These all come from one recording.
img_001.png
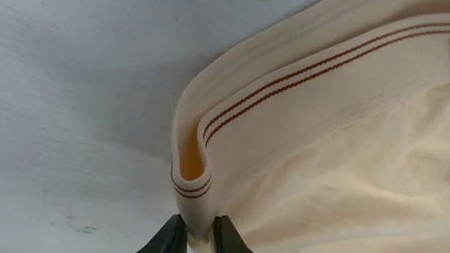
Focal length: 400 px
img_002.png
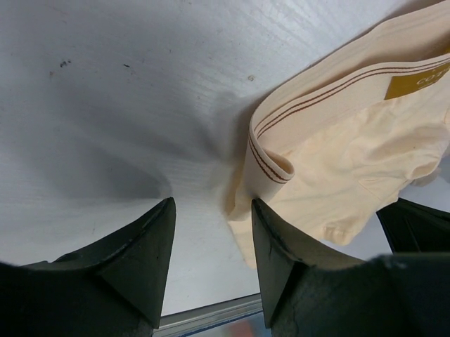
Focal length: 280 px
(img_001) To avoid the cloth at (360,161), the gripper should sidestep left.
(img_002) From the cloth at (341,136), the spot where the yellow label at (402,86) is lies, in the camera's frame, 18 mm to the right, 24 mm up and 36 mm back.
